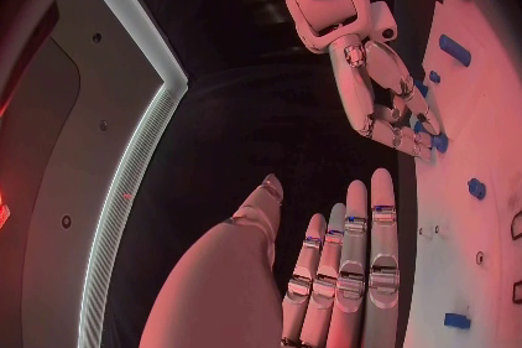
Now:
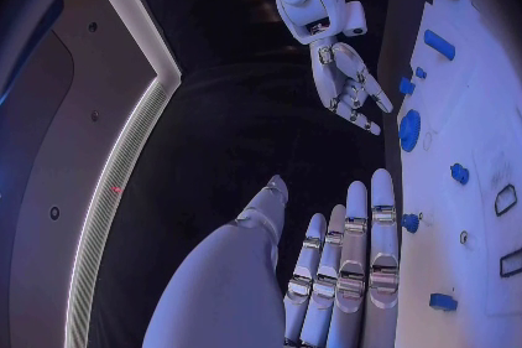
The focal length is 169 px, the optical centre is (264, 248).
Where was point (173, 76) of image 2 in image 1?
[180, 82]
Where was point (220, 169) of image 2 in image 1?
[230, 174]
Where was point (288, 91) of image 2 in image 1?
[296, 92]
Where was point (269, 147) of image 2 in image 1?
[278, 152]
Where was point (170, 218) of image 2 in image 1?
[180, 225]
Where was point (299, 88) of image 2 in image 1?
[307, 89]
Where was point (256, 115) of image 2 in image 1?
[264, 119]
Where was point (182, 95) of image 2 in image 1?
[189, 101]
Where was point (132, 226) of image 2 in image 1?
[144, 232]
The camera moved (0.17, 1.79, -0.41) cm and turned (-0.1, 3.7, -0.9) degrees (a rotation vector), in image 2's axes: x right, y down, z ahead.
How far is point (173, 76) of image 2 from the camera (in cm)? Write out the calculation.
Match in image 1: (180, 82)
Lens distortion: too large to triangulate
Depth ≈ 108.1 cm
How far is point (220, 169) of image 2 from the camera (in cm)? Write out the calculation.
Match in image 1: (230, 174)
Lens distortion: too large to triangulate
Depth ≈ 73.8 cm
